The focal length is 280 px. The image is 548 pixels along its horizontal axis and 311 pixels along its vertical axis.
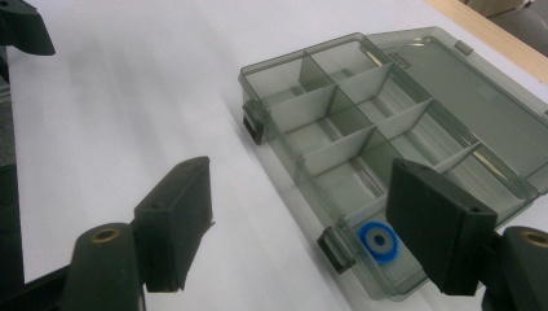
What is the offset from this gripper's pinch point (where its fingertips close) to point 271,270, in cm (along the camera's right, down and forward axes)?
(-0.9, 6.7, 7.2)

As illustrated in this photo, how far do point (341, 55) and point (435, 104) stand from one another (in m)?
0.096

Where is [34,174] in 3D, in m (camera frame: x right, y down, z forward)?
(-0.181, 0.014, 0.211)

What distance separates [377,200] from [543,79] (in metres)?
0.318

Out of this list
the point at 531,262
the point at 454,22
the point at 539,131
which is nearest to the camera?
the point at 531,262

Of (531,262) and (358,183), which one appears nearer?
(531,262)

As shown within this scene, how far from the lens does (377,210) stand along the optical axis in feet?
0.651

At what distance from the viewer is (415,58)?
0.302 meters

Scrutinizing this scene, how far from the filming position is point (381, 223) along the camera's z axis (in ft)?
0.647

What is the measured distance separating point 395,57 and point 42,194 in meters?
0.335

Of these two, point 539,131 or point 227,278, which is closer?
point 227,278

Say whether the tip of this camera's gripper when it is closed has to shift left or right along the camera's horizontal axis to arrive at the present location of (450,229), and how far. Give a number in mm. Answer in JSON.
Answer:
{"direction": "right", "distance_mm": 36}

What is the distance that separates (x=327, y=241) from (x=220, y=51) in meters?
0.224

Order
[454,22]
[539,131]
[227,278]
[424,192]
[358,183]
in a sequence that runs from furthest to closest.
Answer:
1. [454,22]
2. [539,131]
3. [358,183]
4. [227,278]
5. [424,192]

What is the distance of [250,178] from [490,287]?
169 mm

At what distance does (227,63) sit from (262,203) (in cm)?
15.6

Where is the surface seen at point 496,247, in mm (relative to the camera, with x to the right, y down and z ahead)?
(54, 22, 67)

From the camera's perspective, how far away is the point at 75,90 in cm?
25.7

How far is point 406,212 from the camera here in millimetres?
89

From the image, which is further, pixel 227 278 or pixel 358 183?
pixel 358 183

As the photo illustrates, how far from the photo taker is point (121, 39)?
297 mm

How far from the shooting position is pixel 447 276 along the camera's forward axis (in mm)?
72

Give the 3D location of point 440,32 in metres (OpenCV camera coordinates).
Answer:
(0.198, -0.145, 0.328)

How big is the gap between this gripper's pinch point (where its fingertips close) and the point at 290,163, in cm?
9.3

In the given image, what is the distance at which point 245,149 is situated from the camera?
0.766 ft

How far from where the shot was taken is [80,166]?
8.52 inches

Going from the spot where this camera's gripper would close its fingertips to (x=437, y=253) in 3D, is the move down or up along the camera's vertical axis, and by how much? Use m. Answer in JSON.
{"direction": "down", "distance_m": 0.018}
